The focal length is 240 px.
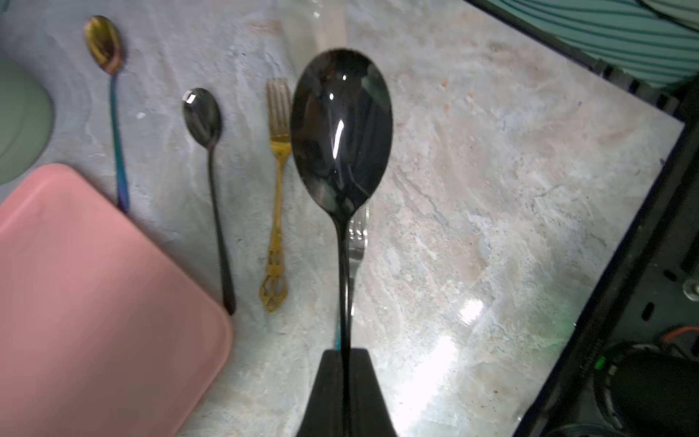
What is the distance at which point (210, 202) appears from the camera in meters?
0.248

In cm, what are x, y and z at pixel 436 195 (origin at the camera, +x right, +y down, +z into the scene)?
(8.9, -2.3, 24.0)

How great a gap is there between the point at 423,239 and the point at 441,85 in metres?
0.158

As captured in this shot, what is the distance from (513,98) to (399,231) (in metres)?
0.182

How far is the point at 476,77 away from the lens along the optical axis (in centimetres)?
26.4

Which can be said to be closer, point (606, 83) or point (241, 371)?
point (241, 371)

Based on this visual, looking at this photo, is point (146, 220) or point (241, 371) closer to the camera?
point (241, 371)

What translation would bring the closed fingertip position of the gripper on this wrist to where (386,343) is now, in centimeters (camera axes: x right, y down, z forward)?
(3.6, 5.1, 12.1)

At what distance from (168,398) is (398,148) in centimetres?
30.1

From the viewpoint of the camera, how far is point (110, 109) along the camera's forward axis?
276 mm

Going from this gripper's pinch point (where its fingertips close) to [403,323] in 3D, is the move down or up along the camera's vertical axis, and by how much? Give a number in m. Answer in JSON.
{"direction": "down", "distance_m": 0.036}

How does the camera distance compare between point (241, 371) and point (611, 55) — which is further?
point (611, 55)

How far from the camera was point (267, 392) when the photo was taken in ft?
0.694

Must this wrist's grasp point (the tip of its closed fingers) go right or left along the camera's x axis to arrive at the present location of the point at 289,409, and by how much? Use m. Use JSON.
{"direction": "left", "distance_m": 0.048}

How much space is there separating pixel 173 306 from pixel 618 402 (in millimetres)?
370

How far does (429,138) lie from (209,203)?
0.232 metres

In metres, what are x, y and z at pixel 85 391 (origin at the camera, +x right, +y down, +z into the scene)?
(-0.232, 0.143, 0.217)

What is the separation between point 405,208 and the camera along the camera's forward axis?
0.238 meters

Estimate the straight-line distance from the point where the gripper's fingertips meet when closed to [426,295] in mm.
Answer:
147

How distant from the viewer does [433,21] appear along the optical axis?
0.280m

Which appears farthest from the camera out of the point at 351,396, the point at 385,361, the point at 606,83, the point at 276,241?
the point at 606,83

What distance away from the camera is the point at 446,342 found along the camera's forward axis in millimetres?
214

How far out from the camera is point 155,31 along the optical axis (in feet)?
0.971

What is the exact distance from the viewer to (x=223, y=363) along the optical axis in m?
0.214

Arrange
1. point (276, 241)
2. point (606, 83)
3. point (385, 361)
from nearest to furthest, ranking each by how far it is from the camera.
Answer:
point (385, 361) < point (276, 241) < point (606, 83)

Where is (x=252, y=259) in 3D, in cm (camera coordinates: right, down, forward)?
(-9.0, 3.5, 23.4)

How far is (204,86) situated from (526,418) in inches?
17.07
